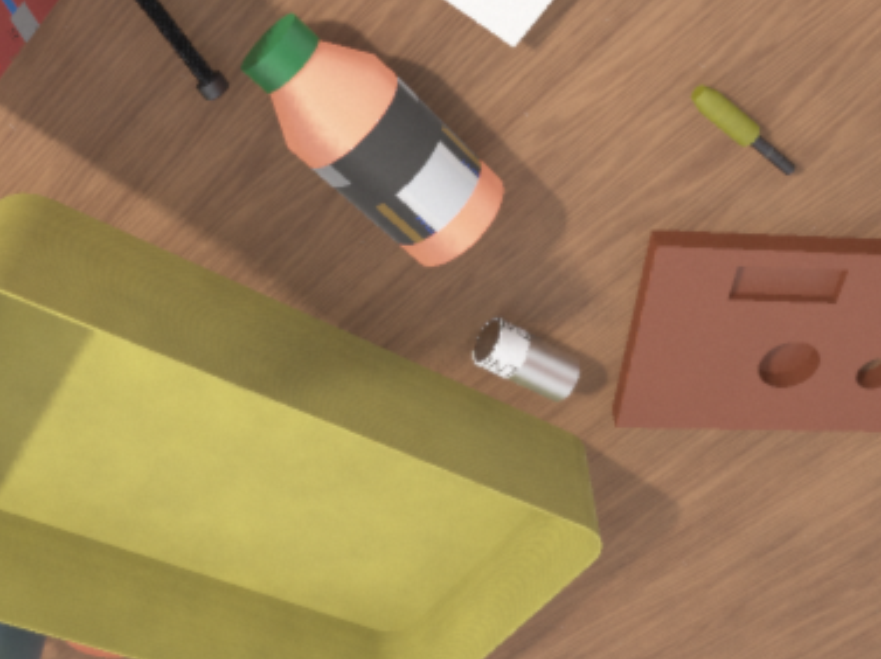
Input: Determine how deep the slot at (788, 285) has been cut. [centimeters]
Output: around 0.6 cm
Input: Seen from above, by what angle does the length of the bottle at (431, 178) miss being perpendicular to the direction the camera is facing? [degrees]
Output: around 48°
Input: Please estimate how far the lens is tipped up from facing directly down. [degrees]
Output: around 41°
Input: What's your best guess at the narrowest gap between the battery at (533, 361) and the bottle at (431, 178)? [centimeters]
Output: around 7.0 cm
